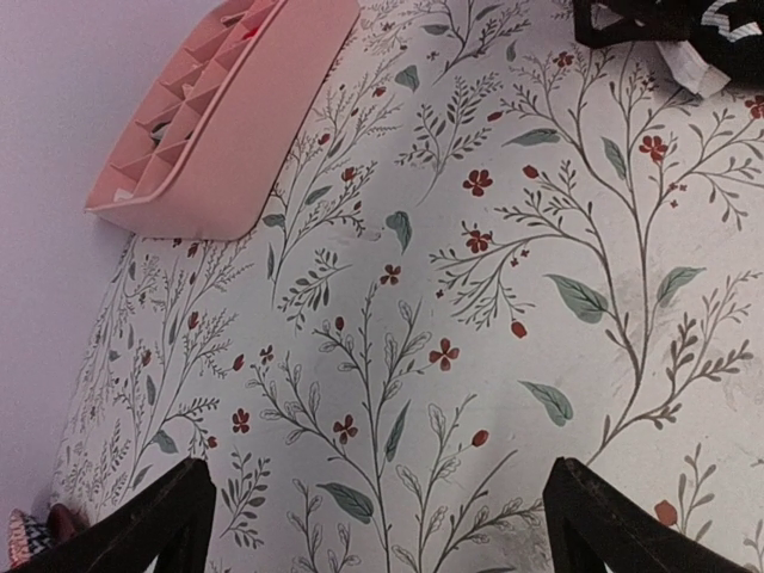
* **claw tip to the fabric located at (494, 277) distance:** 5 inches.
